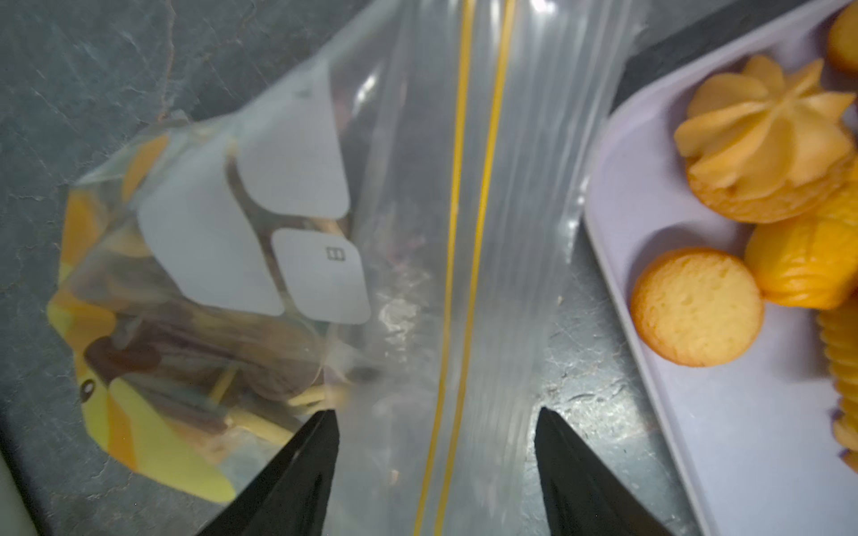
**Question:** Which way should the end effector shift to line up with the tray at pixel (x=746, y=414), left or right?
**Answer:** Right.

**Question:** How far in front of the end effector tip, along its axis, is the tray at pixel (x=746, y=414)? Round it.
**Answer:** 2 cm.

